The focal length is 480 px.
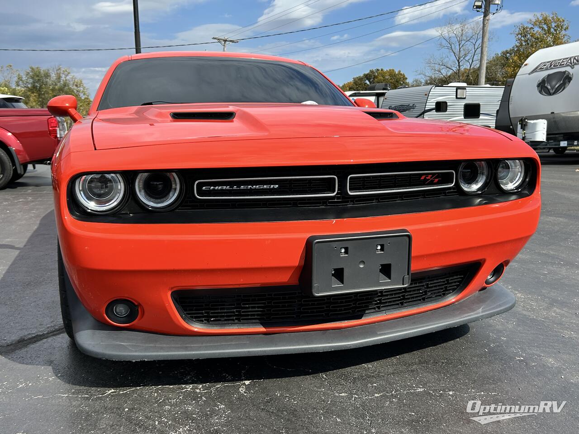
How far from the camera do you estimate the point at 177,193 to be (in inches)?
66.1

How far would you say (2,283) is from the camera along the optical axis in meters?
3.27

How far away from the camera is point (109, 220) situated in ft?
5.33

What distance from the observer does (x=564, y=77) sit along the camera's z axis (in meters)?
12.2

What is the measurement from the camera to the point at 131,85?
2967 millimetres

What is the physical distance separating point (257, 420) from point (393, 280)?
70 centimetres

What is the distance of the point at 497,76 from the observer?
4116 centimetres

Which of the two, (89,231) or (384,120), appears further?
(384,120)

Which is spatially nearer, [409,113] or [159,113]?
[159,113]

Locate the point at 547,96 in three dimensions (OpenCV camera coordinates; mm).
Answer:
(6716, -3143, 12586)

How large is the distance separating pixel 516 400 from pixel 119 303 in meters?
1.55

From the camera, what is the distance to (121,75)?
10.2ft

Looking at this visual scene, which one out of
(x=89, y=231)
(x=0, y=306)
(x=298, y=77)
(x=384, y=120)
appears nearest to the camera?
(x=89, y=231)

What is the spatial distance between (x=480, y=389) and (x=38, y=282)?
2830 millimetres

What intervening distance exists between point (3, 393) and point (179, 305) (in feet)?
2.67

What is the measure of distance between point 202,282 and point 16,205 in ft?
20.0

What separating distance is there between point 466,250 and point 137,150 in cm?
130

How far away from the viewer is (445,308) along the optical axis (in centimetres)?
207

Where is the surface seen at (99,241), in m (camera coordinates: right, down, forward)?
(-0.62, 0.08, 1.58)

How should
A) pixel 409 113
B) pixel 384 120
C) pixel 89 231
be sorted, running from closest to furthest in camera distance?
pixel 89 231
pixel 384 120
pixel 409 113

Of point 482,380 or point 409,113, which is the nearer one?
point 482,380

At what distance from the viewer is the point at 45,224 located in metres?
5.32

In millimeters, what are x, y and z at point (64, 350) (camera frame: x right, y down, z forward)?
(-1059, 628, 2277)
